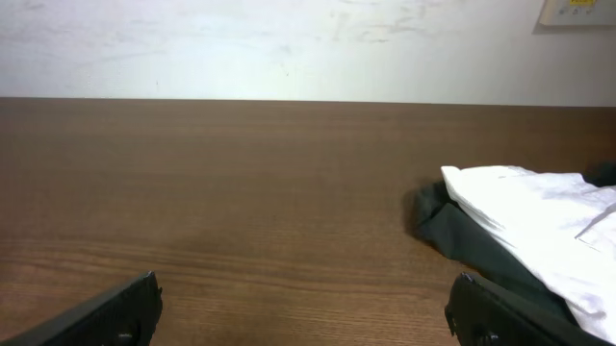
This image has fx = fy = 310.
Which side of the dark garment at pixel (448, 230) do I nudge, right or left, so it ends up farther from the middle of the image? left
In a top-bottom mirrored copy of this photo, which side shows the dark garment at pixel (448, 230), right or left? right
